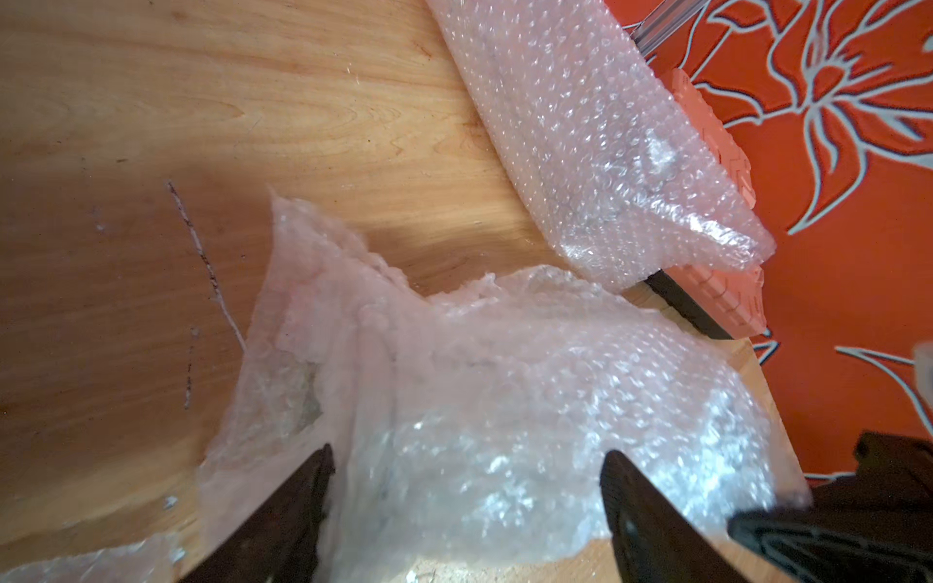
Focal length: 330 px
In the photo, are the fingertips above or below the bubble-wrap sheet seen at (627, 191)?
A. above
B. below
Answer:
B.
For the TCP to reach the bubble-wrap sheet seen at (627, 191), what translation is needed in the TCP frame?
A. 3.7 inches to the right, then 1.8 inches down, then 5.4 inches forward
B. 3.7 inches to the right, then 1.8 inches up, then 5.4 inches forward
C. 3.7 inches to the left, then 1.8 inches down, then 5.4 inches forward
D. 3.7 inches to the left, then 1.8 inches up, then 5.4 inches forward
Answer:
B.
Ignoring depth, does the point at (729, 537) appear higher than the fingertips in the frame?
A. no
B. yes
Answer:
A.
